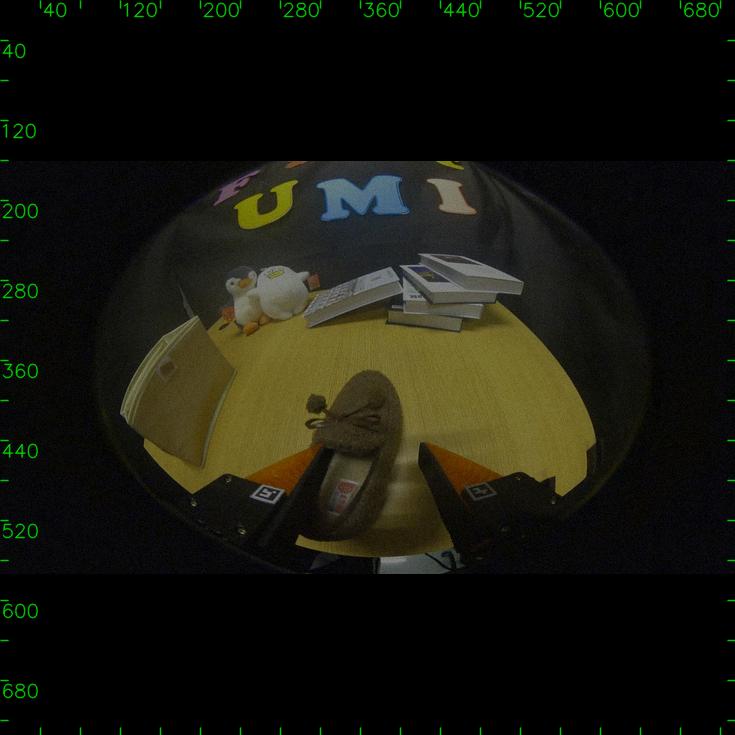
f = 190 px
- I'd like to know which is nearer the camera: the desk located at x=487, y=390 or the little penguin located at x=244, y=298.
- the desk
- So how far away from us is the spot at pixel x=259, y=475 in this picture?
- 8.6 cm
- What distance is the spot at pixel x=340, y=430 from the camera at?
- 16.4 cm
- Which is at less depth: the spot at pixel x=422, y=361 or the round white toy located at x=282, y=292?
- the spot at pixel x=422, y=361
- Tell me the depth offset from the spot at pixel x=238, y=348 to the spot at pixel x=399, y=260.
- 20.3 cm
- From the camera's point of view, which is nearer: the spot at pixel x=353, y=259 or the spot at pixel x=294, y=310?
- the spot at pixel x=294, y=310
